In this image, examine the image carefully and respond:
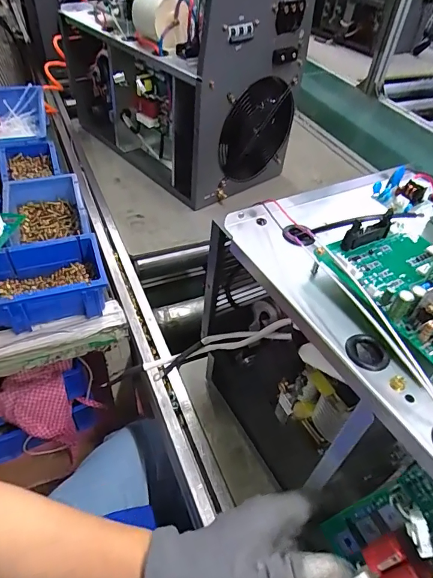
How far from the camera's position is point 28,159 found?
2.546ft

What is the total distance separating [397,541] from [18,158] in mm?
826

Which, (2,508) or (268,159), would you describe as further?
(268,159)

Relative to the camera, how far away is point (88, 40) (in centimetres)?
92.6

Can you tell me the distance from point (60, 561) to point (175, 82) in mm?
690

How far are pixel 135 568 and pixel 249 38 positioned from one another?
708 mm

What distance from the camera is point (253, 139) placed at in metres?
0.816

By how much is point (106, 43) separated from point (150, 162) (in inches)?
9.85

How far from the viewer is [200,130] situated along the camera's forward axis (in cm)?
72.2

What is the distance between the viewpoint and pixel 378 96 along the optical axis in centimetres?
129.6

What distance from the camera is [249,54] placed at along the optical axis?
672 mm

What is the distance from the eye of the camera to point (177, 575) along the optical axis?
28.5cm

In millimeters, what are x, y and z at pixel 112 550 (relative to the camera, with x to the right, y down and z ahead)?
(-77, 193, 297)

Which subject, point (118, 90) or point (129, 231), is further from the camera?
point (118, 90)

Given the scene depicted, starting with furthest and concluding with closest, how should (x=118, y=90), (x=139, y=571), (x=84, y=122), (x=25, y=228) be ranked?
(x=84, y=122) > (x=118, y=90) > (x=25, y=228) > (x=139, y=571)

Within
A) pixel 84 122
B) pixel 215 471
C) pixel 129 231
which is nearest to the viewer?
pixel 215 471

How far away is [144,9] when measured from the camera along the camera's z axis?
746mm

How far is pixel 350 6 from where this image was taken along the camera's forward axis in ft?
5.416

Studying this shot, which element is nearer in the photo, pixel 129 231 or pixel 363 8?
pixel 129 231

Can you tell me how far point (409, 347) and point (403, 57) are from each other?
1757 millimetres

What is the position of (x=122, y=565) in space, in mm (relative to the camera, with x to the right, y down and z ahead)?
(-69, 202, 295)

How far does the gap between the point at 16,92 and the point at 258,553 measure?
1042mm

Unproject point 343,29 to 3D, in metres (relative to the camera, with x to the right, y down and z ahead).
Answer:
(0.510, -1.044, 1.671)
